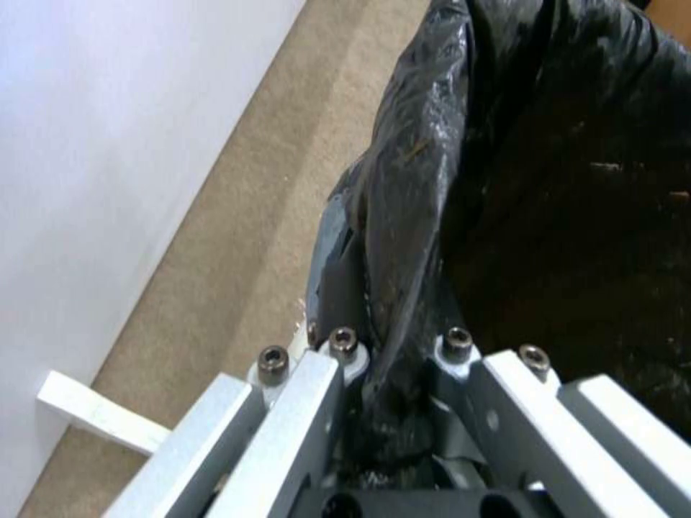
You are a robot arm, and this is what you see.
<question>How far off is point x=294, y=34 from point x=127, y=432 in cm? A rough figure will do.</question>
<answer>71</answer>
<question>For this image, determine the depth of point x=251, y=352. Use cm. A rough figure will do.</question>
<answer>53</answer>
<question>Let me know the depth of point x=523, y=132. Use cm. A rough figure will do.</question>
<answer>17</answer>
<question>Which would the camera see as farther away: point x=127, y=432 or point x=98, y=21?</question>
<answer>point x=127, y=432</answer>
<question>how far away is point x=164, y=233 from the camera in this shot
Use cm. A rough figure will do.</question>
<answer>52</answer>
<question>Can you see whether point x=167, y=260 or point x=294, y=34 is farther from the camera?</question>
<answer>point x=294, y=34</answer>
